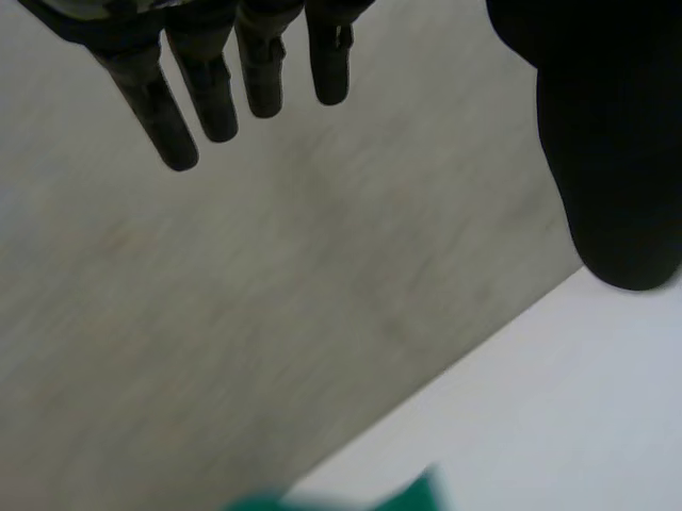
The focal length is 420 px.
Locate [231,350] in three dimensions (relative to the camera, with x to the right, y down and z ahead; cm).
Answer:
(-15.0, 12.5, 57.0)

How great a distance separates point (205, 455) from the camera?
54.8 centimetres

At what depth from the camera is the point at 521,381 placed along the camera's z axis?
53.9 centimetres

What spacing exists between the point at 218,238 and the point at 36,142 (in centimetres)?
24.4

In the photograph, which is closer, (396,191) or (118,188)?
(118,188)

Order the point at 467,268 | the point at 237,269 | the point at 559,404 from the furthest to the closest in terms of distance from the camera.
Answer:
1. the point at 467,268
2. the point at 237,269
3. the point at 559,404

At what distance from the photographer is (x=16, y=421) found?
479 millimetres

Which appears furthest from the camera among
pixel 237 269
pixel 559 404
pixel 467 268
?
pixel 467 268

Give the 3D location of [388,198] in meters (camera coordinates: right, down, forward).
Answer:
(0.074, -0.097, 0.672)

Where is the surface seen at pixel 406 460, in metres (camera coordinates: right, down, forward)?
(0.078, 0.244, 0.503)

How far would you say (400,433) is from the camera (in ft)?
1.86

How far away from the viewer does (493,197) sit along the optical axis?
2.453 ft

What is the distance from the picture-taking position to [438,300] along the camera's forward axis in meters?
0.69

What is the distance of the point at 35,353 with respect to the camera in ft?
1.61

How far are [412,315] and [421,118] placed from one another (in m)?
0.33

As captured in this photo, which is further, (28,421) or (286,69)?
(286,69)

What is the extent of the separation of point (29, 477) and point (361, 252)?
501 mm

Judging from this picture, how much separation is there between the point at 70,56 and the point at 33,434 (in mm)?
464

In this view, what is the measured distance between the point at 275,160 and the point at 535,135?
509 millimetres

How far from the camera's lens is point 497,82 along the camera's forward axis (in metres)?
0.77

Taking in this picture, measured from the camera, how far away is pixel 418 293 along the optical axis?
0.68m

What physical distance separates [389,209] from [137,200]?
0.36 meters

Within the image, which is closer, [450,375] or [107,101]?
[107,101]
